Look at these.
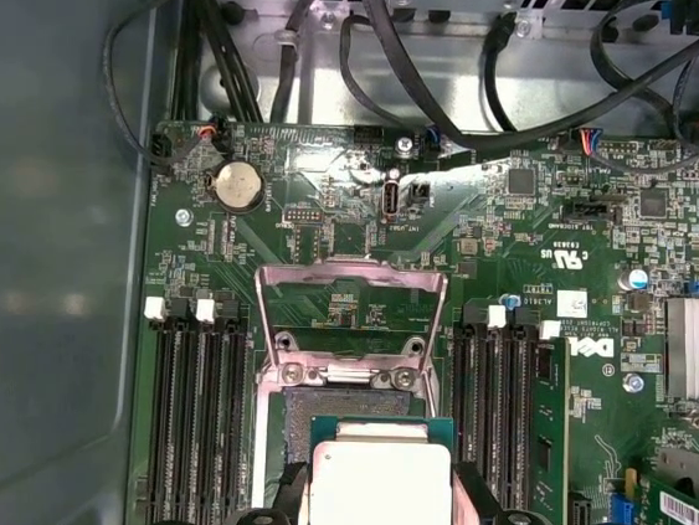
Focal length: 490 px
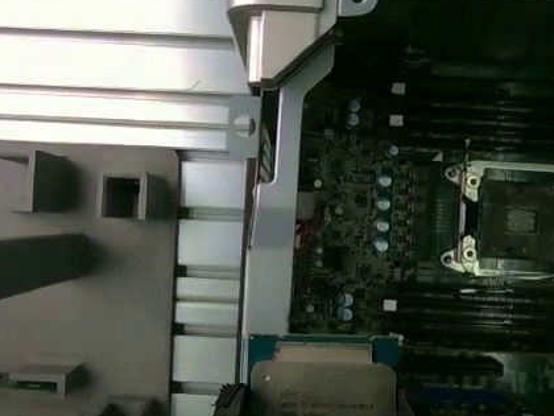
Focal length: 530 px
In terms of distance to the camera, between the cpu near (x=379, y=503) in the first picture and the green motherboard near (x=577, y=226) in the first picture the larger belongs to the green motherboard.
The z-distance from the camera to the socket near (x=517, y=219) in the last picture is thirteen inches.
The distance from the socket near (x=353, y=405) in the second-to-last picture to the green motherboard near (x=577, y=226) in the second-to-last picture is five inches.
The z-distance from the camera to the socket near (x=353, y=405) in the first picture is eight inches.
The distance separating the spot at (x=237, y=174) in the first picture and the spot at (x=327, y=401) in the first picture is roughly four inches.
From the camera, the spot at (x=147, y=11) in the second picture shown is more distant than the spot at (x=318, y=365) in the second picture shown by eight inches.
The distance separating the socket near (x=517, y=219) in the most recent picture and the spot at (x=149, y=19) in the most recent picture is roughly eleven inches.
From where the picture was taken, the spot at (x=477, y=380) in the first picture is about eight inches away.
